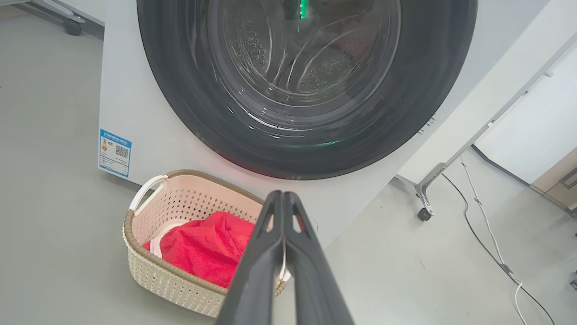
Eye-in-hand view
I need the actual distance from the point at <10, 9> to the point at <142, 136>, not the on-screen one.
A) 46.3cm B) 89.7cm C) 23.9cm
B)
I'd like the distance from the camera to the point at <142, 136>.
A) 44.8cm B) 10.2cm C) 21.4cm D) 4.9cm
A)
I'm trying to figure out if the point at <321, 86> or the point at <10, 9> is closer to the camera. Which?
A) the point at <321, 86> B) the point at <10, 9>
A)
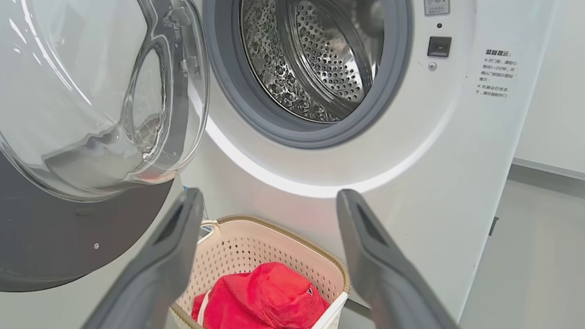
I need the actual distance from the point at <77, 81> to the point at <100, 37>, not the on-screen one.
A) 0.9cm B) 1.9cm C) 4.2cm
C)
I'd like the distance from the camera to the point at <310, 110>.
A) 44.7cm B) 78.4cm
A)
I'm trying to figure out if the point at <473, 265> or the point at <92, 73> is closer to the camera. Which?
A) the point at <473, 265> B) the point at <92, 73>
B)
